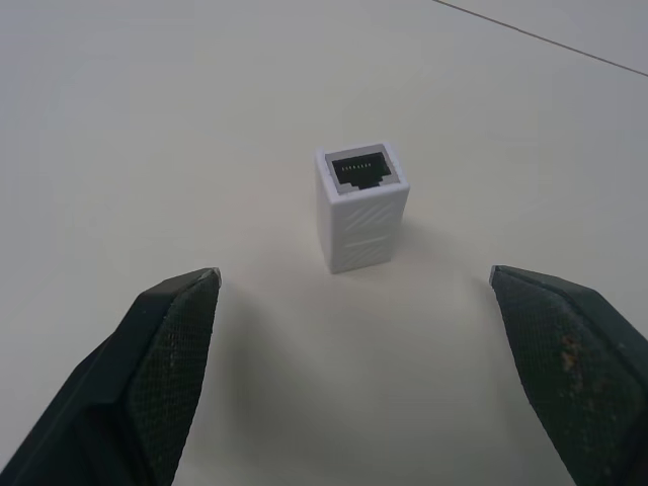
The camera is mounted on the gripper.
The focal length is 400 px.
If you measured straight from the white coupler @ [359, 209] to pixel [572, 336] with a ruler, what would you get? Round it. Roughly 5 centimeters in a straight line.
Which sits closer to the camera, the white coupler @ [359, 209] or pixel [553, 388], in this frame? It's pixel [553, 388].
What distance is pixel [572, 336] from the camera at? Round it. It's 7 centimeters away.
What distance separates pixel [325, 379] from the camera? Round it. About 11 centimeters.
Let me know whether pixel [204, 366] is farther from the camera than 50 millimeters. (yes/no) yes
